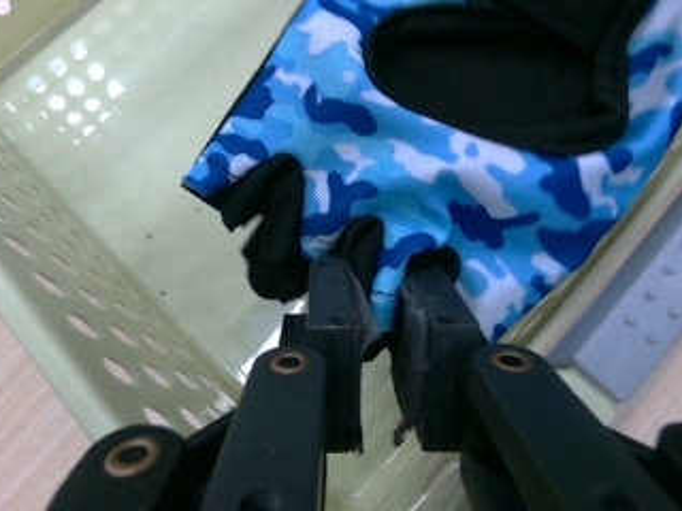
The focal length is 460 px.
Which object lies further away from the lens, the spot at (54, 133) or the spot at (235, 120)? Answer in a sentence.
Answer:
The spot at (54, 133) is further away.
Which is closer to where the photo was taken from, the spot at (621, 71) or the spot at (143, 203)? Answer in a sentence.
Answer:
The spot at (621, 71) is in front.
Need depth of the spot at (369, 216) from the camera. No need to be exact. Answer in a sentence.
Answer:
It's 90 mm away.
distance camera the spot at (244, 186)
No need to be exact. Answer in a sentence.
Answer:
It's about 87 mm away.
Range to the spot at (450, 58)? No need to be exact. Answer in a sentence.
Answer:
The depth is 92 mm.
